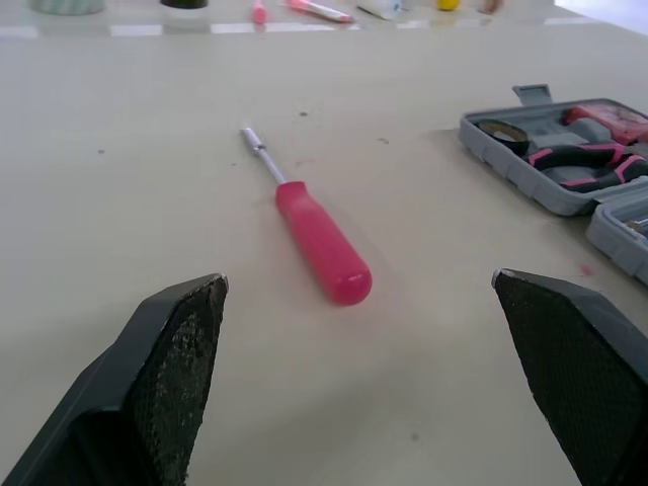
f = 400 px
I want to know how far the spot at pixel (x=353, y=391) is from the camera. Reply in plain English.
The picture puts the spot at pixel (x=353, y=391) at a depth of 15.2 centimetres.
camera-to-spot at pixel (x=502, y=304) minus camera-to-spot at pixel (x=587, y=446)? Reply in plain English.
Behind the spot at pixel (x=587, y=446), at a greater camera distance, sits the spot at pixel (x=502, y=304), by 3.1 centimetres.
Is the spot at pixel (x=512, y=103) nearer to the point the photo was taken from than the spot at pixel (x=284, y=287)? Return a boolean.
false
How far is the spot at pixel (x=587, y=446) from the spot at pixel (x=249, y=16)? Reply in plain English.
The spot at pixel (x=587, y=446) and the spot at pixel (x=249, y=16) are 56.4 centimetres apart.
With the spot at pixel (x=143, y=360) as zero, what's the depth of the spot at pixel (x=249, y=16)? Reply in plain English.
Along the depth axis, the spot at pixel (x=249, y=16) lies beyond the spot at pixel (x=143, y=360) by 44.4 centimetres.
